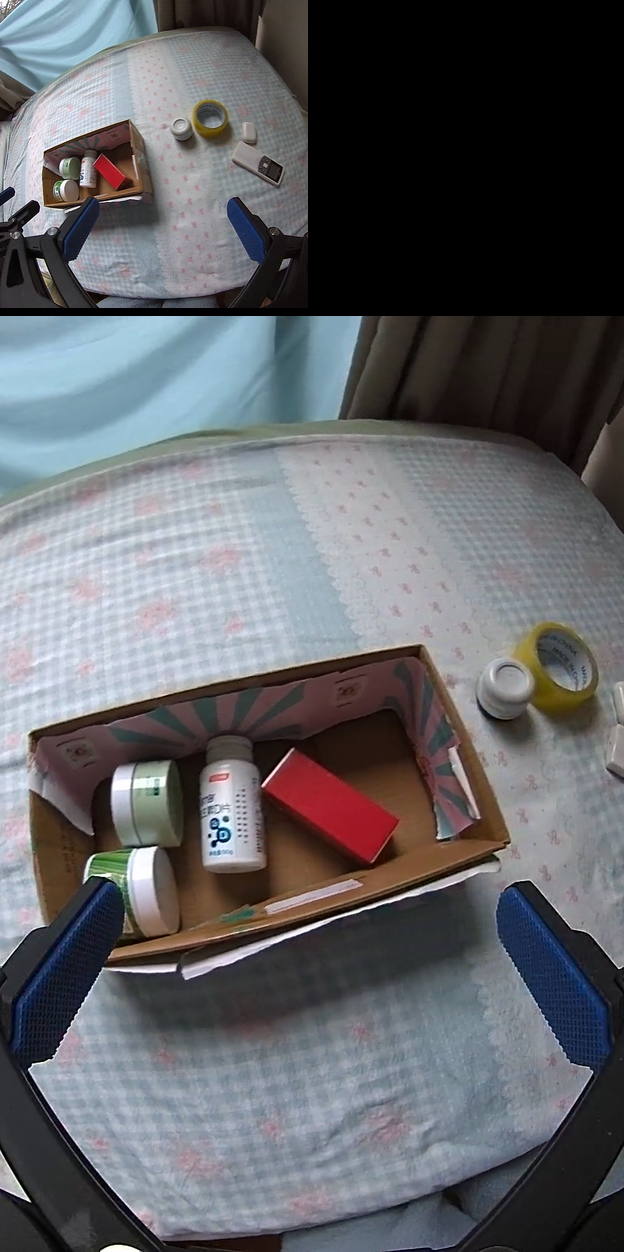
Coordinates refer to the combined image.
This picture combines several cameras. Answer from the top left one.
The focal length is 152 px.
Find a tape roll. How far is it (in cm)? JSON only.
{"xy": [210, 122], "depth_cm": 40.3}
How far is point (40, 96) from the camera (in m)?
0.621
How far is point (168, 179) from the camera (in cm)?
37.9
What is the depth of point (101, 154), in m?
0.391
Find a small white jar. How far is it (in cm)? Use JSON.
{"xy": [181, 128], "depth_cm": 36.6}
